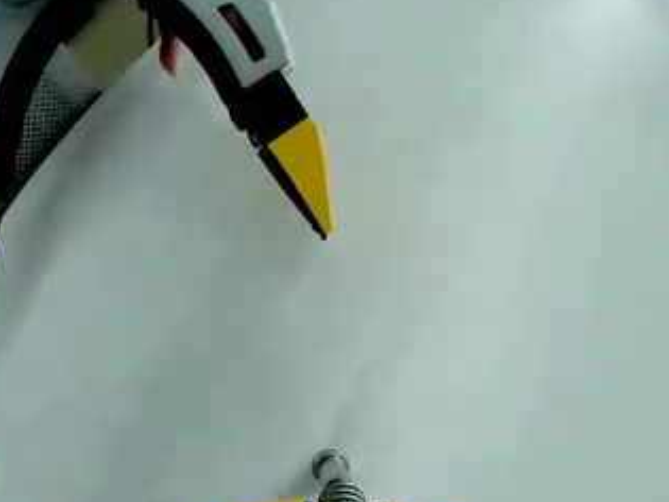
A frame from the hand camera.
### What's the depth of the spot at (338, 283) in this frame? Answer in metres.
approx. 0.221 m

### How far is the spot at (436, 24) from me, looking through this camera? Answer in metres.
approx. 0.283 m

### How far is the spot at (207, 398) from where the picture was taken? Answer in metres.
approx. 0.199 m

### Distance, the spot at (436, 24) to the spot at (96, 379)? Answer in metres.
approx. 0.305 m

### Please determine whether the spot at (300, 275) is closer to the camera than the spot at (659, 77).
yes

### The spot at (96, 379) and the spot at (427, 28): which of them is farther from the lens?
the spot at (427, 28)

